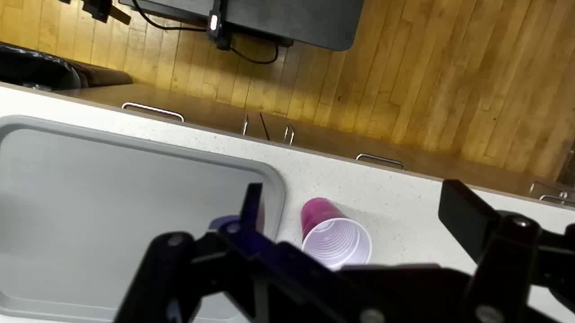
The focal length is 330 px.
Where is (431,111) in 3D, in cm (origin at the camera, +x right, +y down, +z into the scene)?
(61.3, -20.0, 142.7)

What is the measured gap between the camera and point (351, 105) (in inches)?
54.19

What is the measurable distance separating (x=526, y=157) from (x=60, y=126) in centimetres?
179.2

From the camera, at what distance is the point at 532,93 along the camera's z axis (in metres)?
1.467

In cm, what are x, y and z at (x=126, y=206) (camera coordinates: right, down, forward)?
(-24.2, 7.1, 48.3)

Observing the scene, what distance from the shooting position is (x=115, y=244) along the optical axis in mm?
495

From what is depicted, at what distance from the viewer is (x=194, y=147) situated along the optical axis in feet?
1.571

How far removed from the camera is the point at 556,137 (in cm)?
153.5

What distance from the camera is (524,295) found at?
0.074 meters

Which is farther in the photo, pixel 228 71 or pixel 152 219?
pixel 228 71

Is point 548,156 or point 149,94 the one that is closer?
point 149,94

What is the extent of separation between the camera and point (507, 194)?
0.567 metres

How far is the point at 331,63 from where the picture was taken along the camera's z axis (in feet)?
4.338

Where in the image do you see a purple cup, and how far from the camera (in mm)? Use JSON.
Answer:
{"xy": [321, 213], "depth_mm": 442}

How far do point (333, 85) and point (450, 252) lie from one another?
90.3cm

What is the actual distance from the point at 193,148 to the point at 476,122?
1.393 m

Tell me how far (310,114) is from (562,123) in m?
1.190

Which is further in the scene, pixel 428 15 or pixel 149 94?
pixel 428 15
